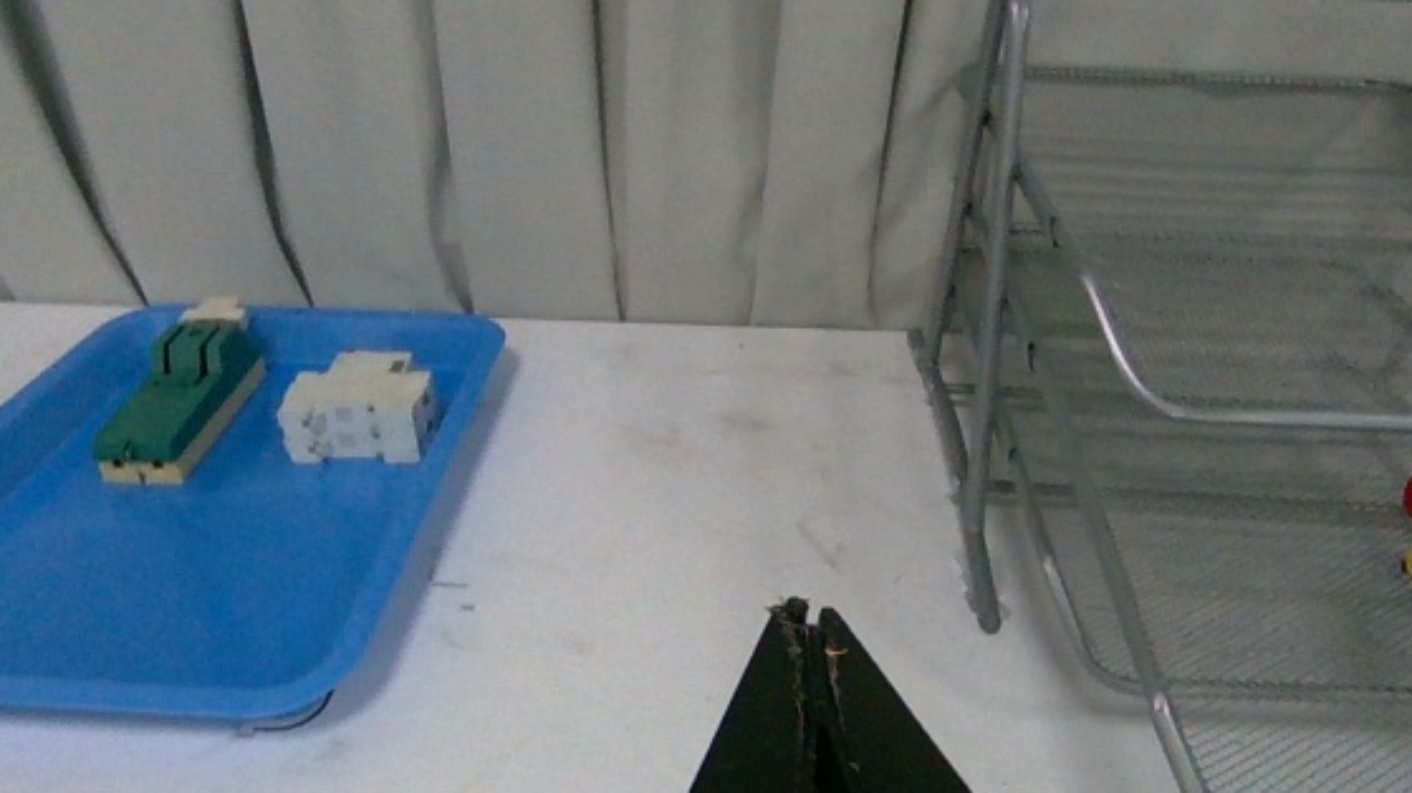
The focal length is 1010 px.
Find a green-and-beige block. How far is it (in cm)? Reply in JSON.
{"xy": [178, 397], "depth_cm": 57.1}
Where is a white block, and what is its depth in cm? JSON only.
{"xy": [352, 412], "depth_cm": 55.4}
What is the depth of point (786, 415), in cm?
61.7
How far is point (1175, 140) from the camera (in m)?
0.606
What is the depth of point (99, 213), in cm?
68.5
